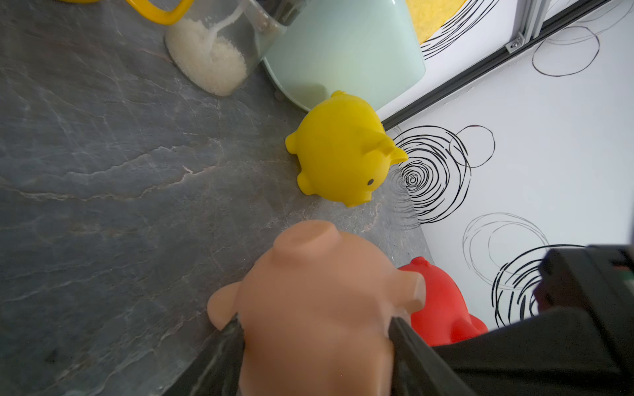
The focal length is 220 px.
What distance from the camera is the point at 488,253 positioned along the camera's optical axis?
64.3 centimetres

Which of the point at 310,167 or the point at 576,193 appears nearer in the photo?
the point at 310,167

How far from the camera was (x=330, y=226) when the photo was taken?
0.390 ft

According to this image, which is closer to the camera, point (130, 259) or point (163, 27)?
point (130, 259)

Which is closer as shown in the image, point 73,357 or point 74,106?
point 73,357

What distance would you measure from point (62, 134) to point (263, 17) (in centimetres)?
13.5

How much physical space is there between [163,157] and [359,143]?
16.1 centimetres

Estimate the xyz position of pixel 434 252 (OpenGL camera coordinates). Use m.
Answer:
(0.389, -0.160, -0.721)

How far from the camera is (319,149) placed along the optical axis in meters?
0.233

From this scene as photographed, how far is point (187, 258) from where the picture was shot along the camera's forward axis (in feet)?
0.462

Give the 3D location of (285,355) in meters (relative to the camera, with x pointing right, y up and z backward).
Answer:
(-0.011, -0.055, -0.084)

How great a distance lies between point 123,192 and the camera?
0.415ft

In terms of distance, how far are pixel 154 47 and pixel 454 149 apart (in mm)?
777

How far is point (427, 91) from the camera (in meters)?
0.719

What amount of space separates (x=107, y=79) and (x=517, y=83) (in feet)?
2.889

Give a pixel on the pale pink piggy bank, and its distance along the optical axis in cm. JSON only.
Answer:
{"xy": [318, 302], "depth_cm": 9.2}

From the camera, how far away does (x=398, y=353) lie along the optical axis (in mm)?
82

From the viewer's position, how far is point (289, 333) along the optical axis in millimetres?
86
